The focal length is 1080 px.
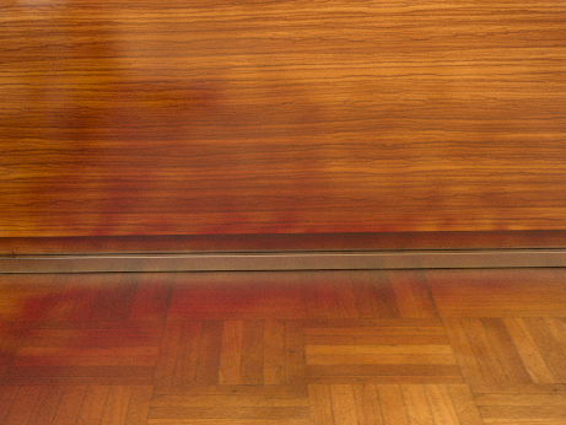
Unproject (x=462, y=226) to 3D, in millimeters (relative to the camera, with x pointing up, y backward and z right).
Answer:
(-25, -2319, 370)

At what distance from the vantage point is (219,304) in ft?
7.20

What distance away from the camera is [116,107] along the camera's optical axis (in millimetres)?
2227

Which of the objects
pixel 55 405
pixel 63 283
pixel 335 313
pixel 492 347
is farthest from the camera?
pixel 63 283

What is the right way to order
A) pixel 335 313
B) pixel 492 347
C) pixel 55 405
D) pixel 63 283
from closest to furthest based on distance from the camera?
pixel 55 405 < pixel 492 347 < pixel 335 313 < pixel 63 283

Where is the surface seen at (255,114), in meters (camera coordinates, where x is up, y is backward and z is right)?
(0.20, -2.24, -0.06)

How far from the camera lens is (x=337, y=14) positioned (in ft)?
7.13

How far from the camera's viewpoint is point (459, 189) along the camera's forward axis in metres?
2.29

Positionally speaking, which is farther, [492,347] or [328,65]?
[328,65]

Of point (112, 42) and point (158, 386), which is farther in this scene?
point (112, 42)

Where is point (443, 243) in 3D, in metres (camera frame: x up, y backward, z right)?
(-0.06, -2.36, 0.34)

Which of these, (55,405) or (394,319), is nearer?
(55,405)

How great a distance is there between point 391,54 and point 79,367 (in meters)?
0.86

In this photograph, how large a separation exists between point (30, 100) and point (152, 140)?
27cm

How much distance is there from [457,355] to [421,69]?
1.90ft

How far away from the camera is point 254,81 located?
2.21m

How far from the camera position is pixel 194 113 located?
2.23 meters

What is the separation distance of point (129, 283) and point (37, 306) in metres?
0.21

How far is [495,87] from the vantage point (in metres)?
2.22

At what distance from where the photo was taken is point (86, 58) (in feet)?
7.20

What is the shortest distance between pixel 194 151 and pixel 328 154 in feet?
0.91

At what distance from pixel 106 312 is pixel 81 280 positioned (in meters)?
0.18

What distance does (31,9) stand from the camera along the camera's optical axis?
2.16m
